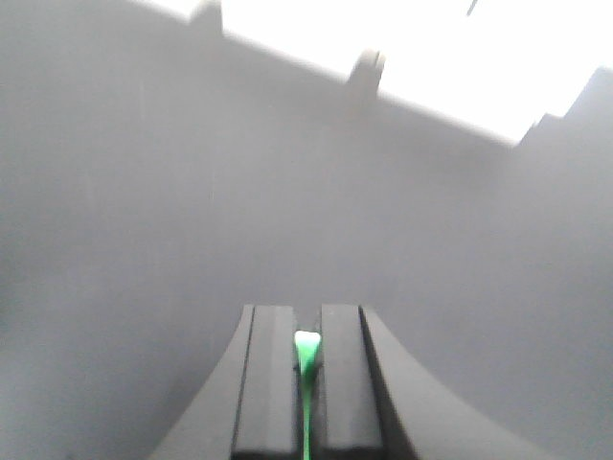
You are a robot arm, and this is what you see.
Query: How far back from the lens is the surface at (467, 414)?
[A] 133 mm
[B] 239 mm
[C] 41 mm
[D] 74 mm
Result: D
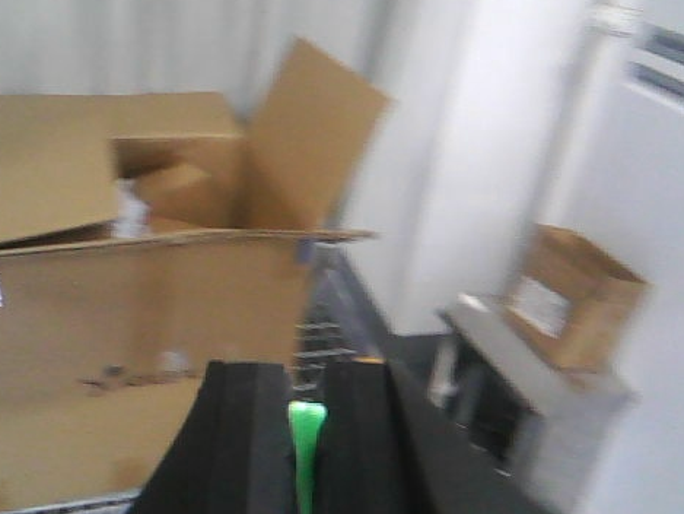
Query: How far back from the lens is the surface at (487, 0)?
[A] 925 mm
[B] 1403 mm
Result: B
